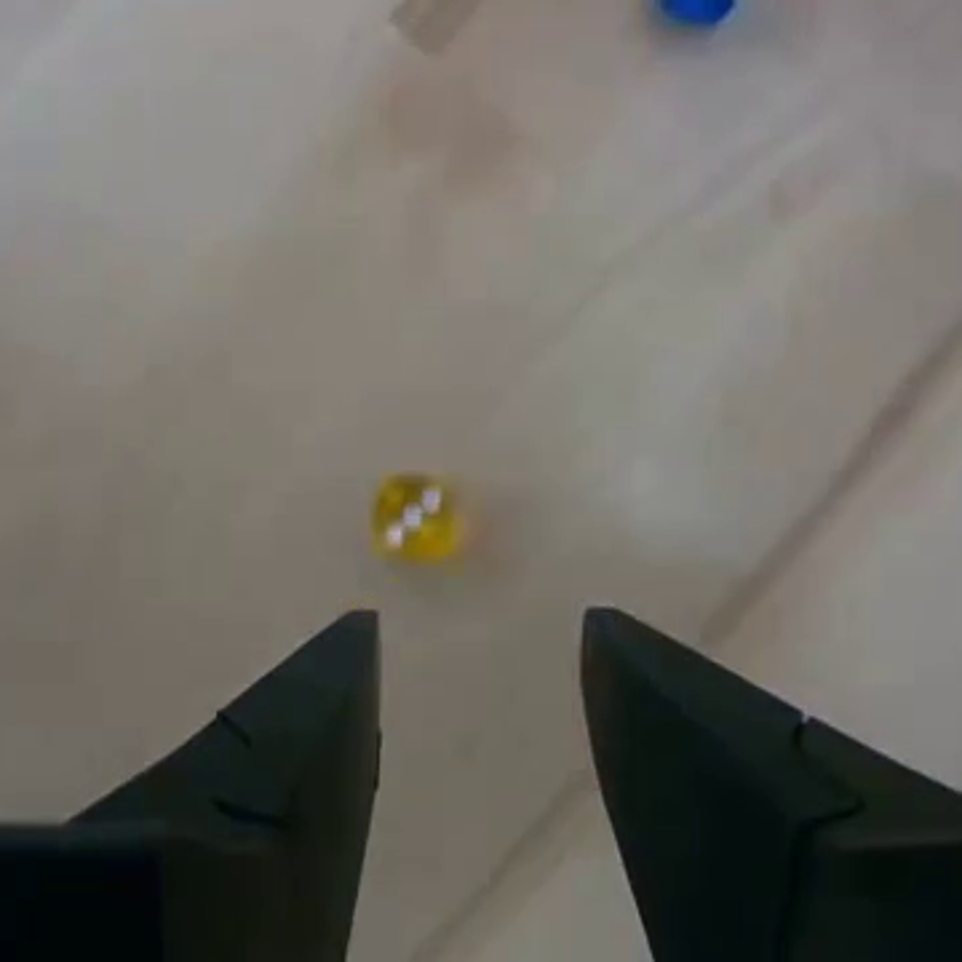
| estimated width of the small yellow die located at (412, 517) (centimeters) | 1.6 |
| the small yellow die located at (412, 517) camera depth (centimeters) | 15.2 |
